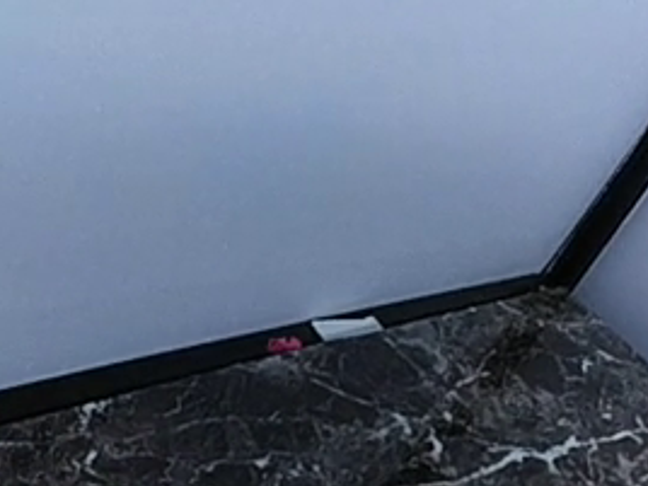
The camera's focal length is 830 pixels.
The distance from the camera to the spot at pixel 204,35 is 36.5 cm.
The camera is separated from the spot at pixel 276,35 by 39.7 cm.
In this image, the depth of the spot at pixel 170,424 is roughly 41.7 cm.
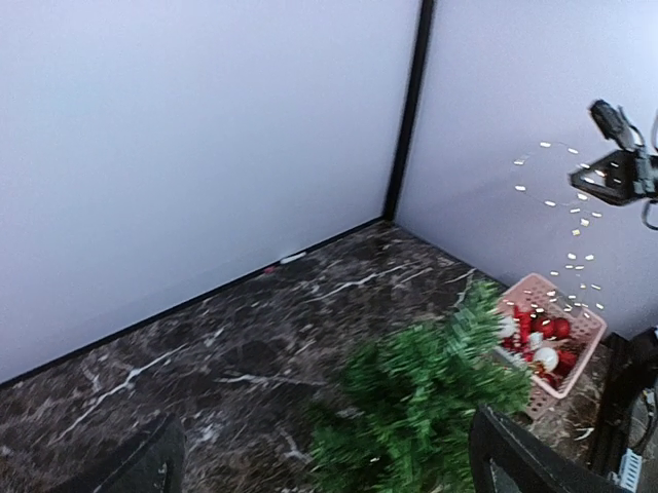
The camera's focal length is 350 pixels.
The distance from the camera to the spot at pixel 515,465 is 6.2 cm.
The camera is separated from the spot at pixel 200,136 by 52.6 cm.
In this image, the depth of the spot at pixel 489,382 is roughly 23.1 cm.
